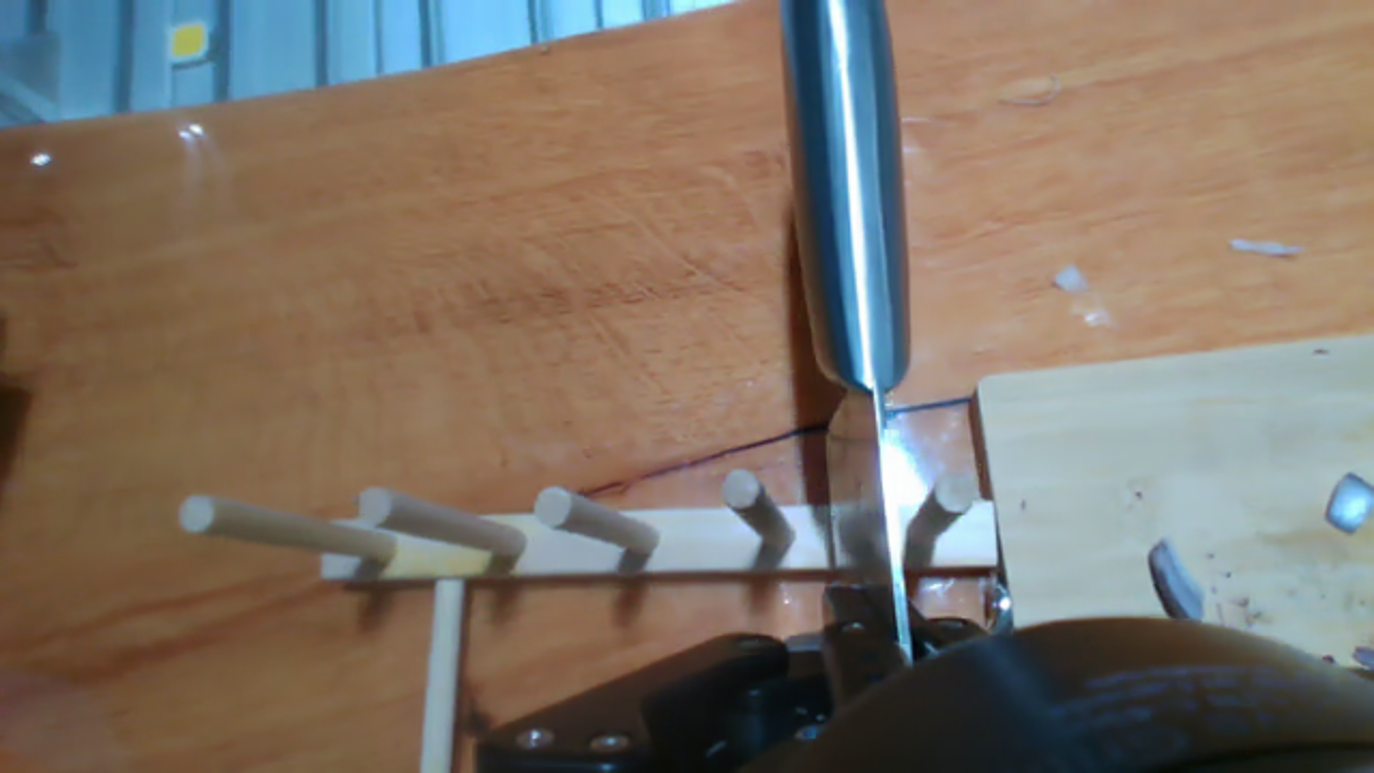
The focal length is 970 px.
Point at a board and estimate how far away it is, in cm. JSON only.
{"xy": [1190, 449], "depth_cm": 28.5}
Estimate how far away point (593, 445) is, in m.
0.33
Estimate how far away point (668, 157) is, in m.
0.36
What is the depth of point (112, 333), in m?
0.37
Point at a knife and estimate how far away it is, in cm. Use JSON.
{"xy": [842, 50], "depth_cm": 18.1}
